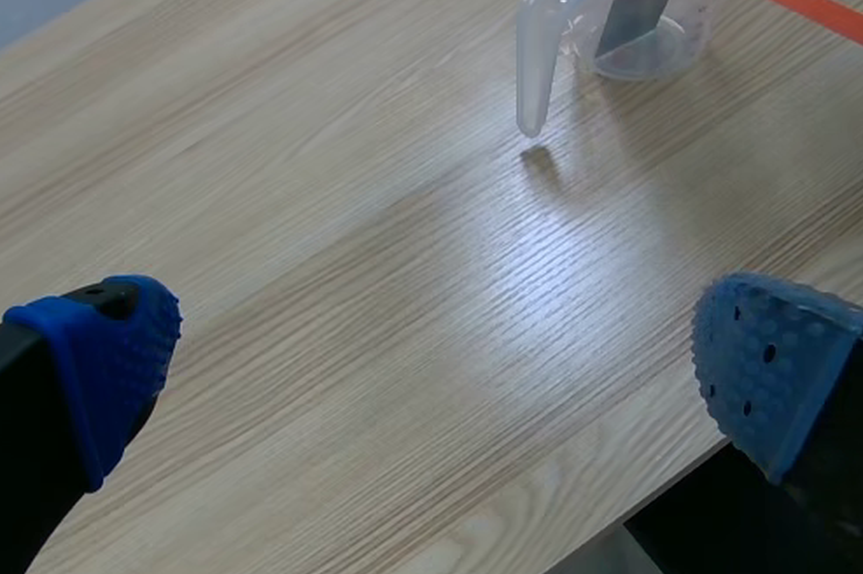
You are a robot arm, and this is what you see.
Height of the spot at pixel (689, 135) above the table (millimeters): 0
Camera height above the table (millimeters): 299
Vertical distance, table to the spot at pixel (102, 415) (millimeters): 220
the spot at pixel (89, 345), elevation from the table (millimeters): 229
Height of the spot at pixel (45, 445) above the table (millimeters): 227
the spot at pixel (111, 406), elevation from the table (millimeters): 219
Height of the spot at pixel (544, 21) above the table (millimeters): 67
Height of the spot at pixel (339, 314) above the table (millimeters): 0
